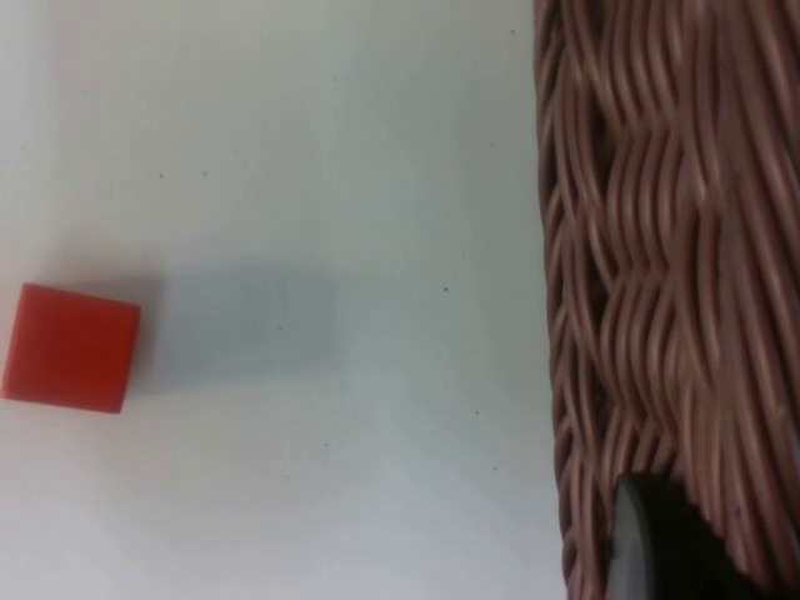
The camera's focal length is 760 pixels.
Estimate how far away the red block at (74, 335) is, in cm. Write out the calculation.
Real size ~ 3.0 cm
Endpoints: (60, 405), (83, 294)
Size in the image = sqrt((83 - 60)**2 + (405 - 294)**2) = 113 px
Depth = focal length * real size / size in the image = 760 * 3.0 / 113 = 20.2 cm
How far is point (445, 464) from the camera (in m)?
0.284
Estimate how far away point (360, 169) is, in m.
0.272
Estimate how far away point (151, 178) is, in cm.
23.9
